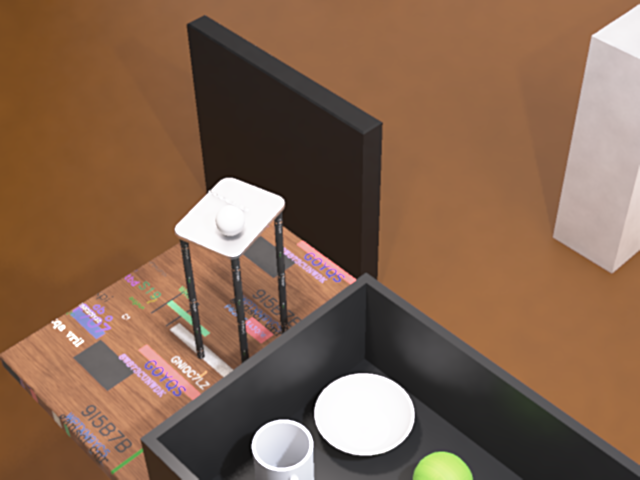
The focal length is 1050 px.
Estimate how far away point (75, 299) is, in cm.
263.5
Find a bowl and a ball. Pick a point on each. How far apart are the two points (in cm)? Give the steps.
Bowl: pixel (364, 414), depth ≈ 151.3 cm
Ball: pixel (230, 220), depth ≈ 137.8 cm
Gap across the image ≈ 33.0 cm
Depth gap = 151.3 − 137.8 = 13.5 cm
Straight-line distance = √(gap across the image² + depth gap²) = √(33.0² + 13.5²) = 35.7 cm
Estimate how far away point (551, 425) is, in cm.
132.2
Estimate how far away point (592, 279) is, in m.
2.657
